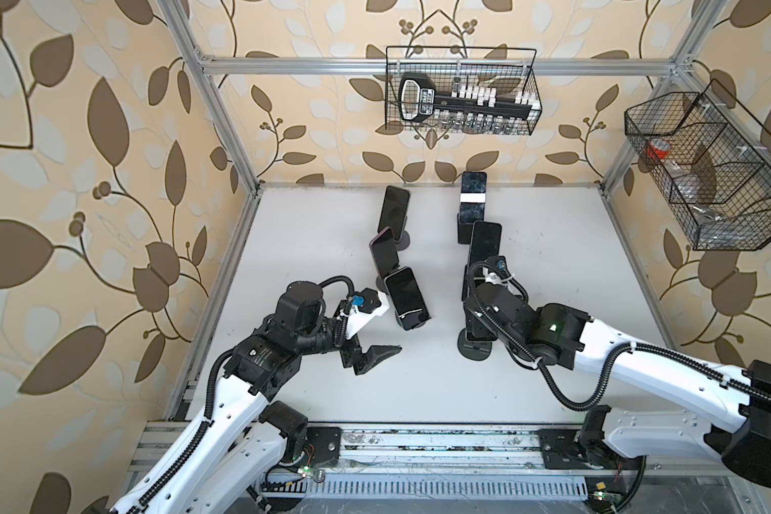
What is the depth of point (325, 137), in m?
1.121
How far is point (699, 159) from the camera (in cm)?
82.8
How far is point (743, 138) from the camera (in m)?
0.727
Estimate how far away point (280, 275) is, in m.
1.020
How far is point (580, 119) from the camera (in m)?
1.068
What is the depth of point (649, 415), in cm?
57.9
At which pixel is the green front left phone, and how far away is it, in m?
(408, 300), 0.872 m
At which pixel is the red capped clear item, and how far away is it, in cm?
(658, 148), 89.4 cm
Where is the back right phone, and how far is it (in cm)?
(473, 185), 103.3 cm
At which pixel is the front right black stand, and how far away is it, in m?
(471, 349), 0.841 m
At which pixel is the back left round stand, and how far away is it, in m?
(403, 243), 1.075 m
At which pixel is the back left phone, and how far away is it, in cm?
(395, 203), 101.4 cm
